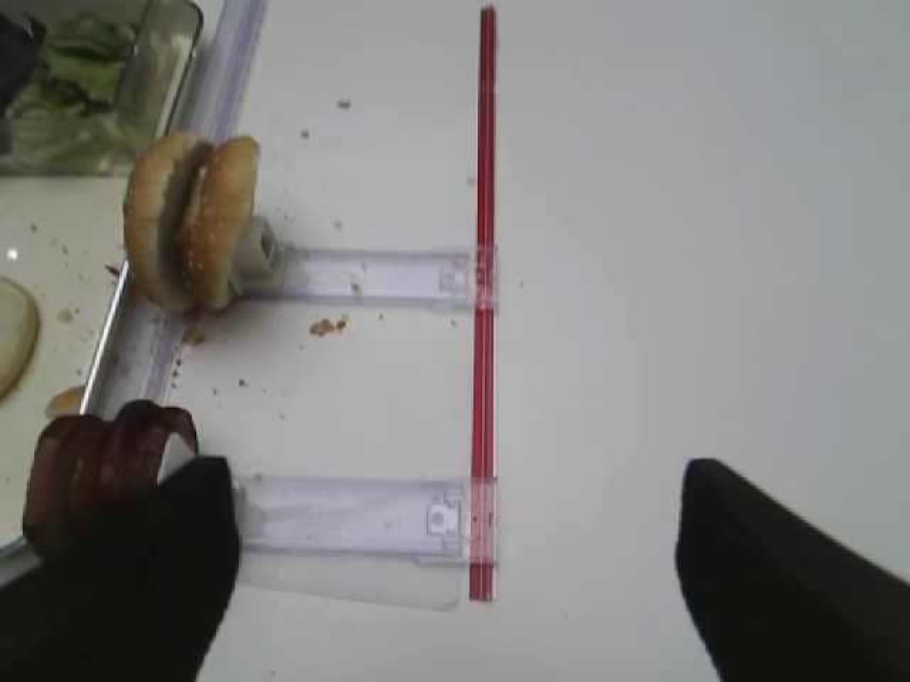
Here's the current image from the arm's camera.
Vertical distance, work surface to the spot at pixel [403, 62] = 0.0 inches
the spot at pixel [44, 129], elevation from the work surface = 1.2 inches
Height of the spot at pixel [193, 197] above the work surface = 2.8 inches
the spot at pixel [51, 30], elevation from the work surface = 1.2 inches
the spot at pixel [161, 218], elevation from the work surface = 3.0 inches
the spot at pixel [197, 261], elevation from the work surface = 2.5 inches
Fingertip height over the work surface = 8.0 inches
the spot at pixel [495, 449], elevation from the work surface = 0.0 inches
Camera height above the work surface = 12.7 inches
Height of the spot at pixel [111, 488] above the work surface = 2.2 inches
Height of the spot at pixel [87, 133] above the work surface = 1.0 inches
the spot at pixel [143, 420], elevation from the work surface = 2.1 inches
